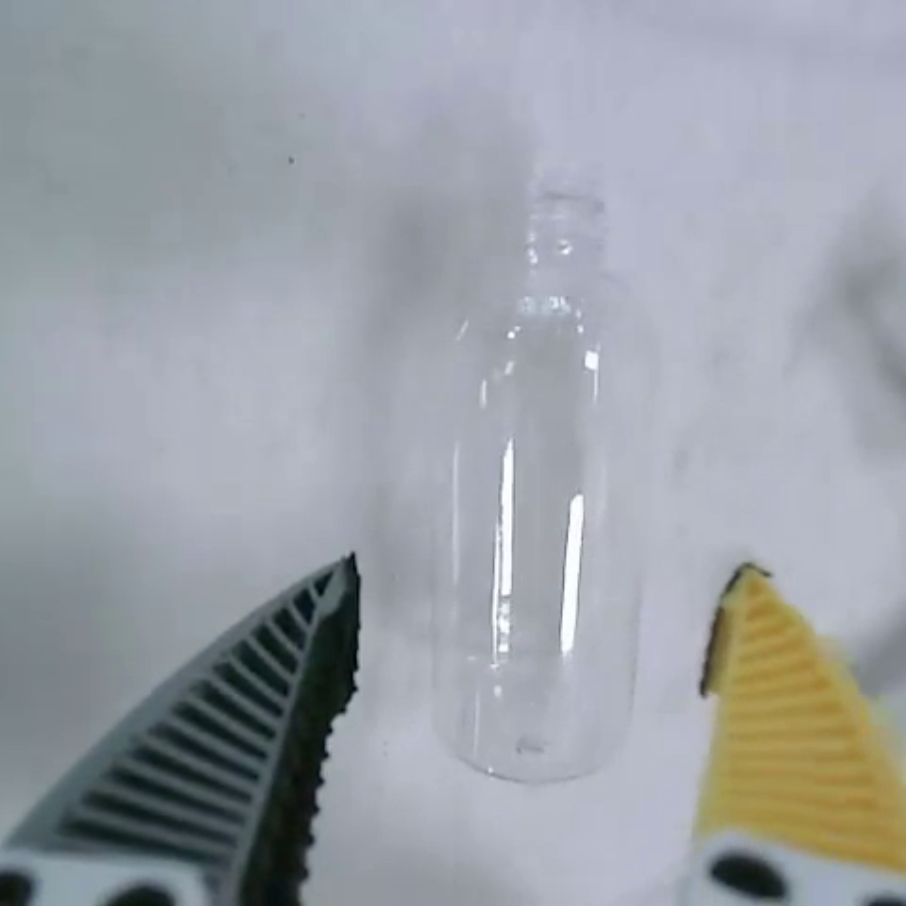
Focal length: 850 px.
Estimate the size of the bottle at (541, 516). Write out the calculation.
Real size ~ 13.6 cm
Opposite edges: (520, 779), (567, 192)
Size in the image = sqrt((567 - 520)**2 + (779 - 192)**2) = 589 px
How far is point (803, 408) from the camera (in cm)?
17.7
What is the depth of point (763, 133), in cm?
16.1
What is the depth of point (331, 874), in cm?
21.9
